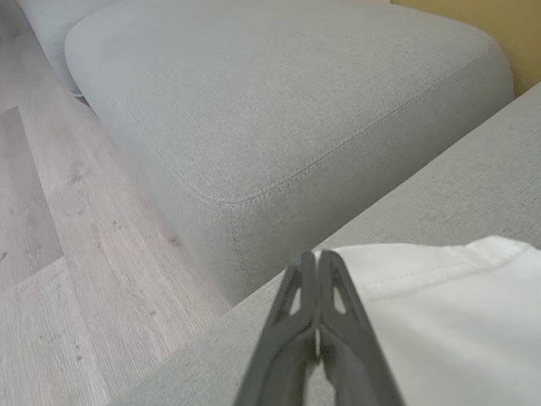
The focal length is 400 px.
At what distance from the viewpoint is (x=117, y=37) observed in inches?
38.04

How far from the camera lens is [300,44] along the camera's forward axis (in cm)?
65.7

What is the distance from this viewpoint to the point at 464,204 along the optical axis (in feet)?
1.053

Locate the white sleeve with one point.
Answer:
(484, 341)

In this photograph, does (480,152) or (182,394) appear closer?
(182,394)

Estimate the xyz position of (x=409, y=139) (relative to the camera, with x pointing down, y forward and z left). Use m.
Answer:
(-0.088, 0.528, -0.191)

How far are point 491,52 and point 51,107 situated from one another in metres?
1.773

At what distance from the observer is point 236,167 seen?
50.1 cm

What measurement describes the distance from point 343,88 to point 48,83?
1.950 metres

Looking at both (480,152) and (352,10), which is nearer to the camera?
(480,152)

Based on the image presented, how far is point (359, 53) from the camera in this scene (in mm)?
599

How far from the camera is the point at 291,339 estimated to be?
0.075 meters

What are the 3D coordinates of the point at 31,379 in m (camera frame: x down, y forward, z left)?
(0.346, 0.788, 0.468)

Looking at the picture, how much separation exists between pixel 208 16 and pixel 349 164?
55.9 centimetres

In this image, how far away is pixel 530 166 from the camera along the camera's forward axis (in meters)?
0.326

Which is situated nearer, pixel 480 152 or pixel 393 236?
pixel 393 236

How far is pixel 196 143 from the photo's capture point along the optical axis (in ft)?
1.830

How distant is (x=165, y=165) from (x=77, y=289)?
20.49 inches
